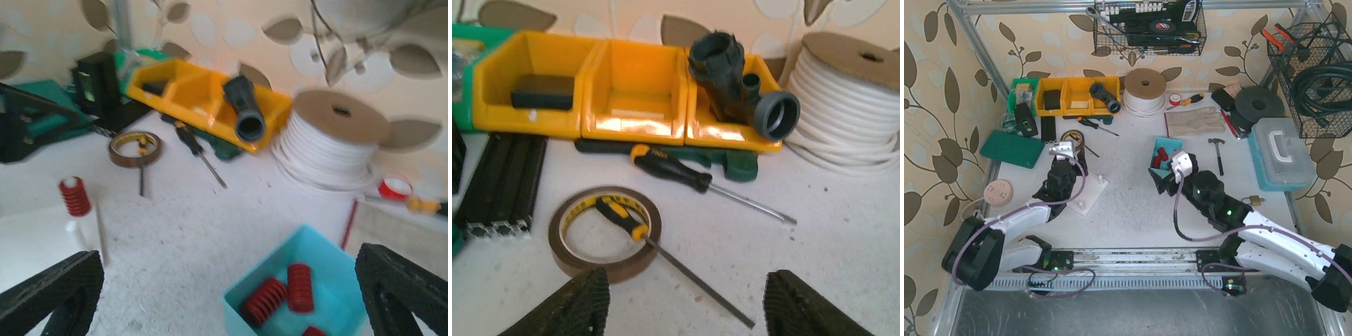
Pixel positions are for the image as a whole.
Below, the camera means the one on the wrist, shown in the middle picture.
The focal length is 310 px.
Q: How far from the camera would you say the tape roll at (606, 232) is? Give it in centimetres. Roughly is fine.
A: 29
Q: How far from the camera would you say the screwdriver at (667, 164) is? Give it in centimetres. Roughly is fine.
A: 34
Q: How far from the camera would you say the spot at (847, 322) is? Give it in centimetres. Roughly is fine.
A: 6
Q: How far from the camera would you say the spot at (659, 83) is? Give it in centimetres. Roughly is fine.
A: 49
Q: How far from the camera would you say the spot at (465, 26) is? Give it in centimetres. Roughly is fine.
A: 47
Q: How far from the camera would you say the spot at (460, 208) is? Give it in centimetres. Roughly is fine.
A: 28
